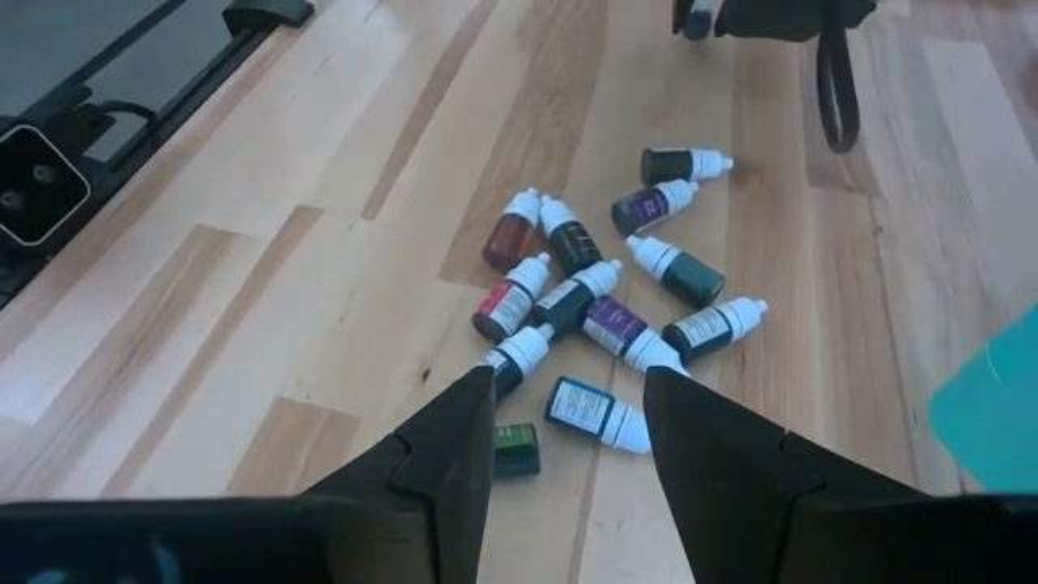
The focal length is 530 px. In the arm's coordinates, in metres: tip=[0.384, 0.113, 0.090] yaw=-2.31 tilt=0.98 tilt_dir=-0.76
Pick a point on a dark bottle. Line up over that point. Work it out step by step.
Dark bottle: at (574, 250)
Spot straight below the gripper: (537, 509)
Gap right in the image: about 0.017 m
Gap up in the image: about 0.109 m
Image right, in the arm's axes = (cos(yaw), sin(yaw)) = (cos(-2.31), sin(-2.31)) = (-0.674, -0.739)
Image up, in the arm's axes = (-sin(yaw), cos(yaw)) = (0.739, -0.674)
Move = gap right * image right + gap up * image up = 0.017 * (-0.674, -0.739) + 0.109 * (0.739, -0.674) = (0.069, -0.086) m
Target = tip + move = (0.384, 0.113) + (0.069, -0.086) = (0.453, 0.027) m
Distance to move = sqrt(0.069^2 + (-0.086)^2) = 0.110 m
Lined up before the move (within 0.02 m)? 0.110 >= 0.02, so no
